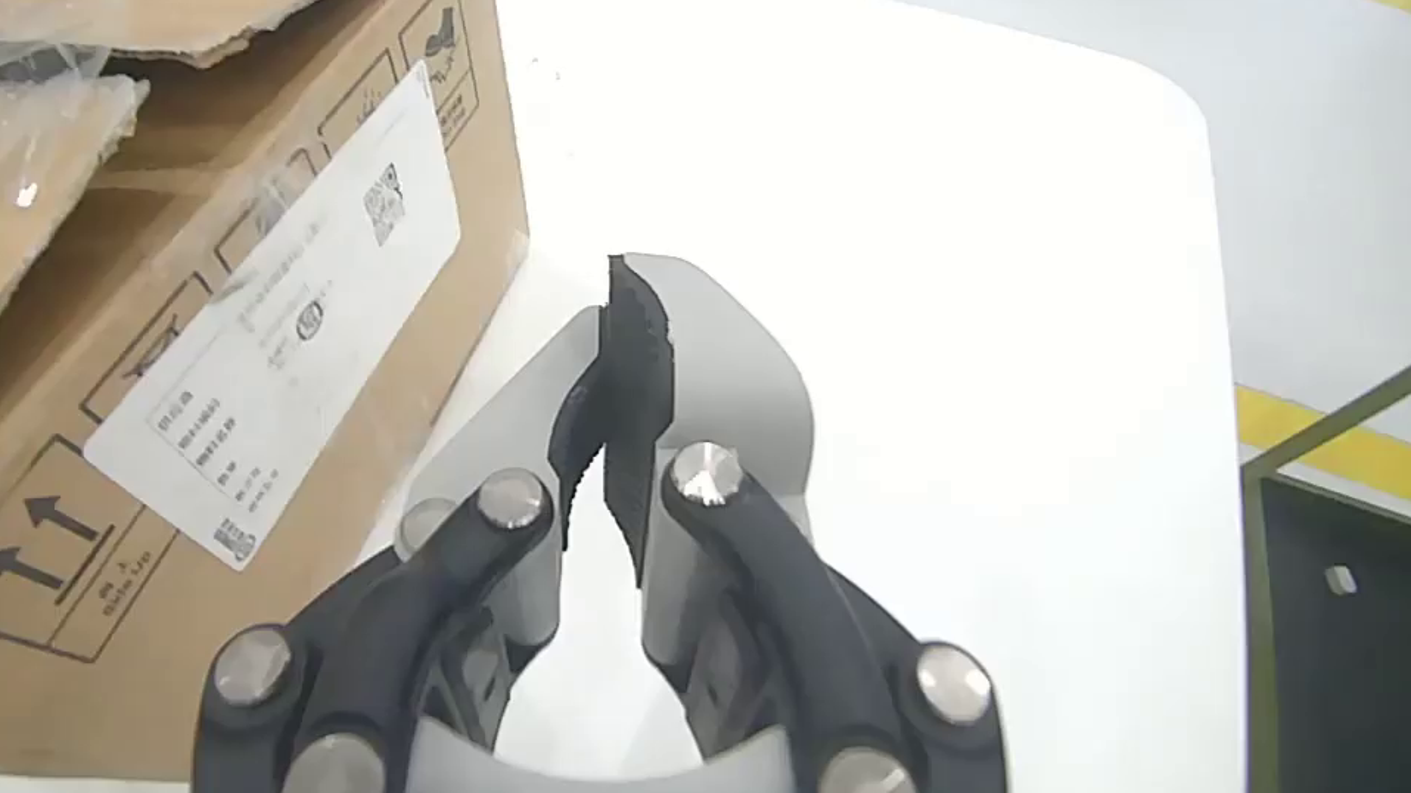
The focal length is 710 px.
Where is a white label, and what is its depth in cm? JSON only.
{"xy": [276, 311], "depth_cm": 17.1}
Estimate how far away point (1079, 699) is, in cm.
23.2
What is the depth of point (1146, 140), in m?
0.380
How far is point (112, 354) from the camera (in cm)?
13.0
